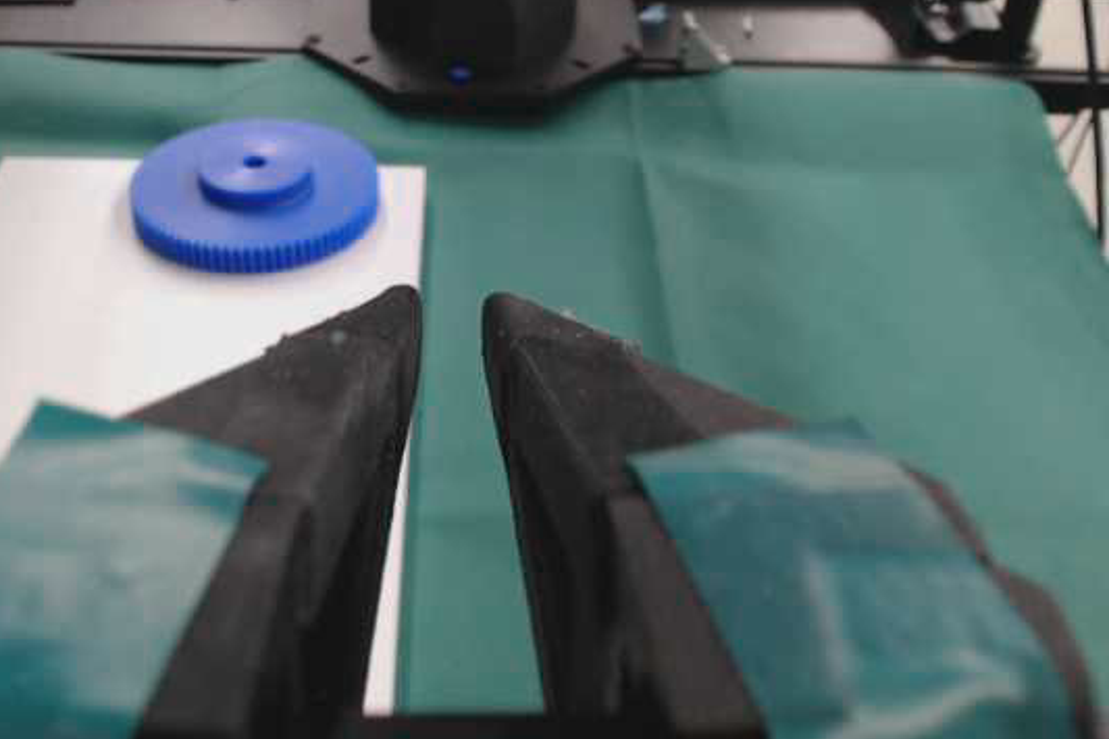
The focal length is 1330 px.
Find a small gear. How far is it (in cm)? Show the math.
Position in the image: (246, 194)
Edge pixels: (132, 196), (377, 196)
Size in pixels = 377 - 132 = 245 px
Real size ~ 11.6 cm
Distance = focal length * real size / size in pixels = 1330 * 11.6 / 245 = 63.0 cm
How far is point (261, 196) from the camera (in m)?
0.609
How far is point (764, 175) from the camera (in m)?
0.681
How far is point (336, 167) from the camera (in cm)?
64.8
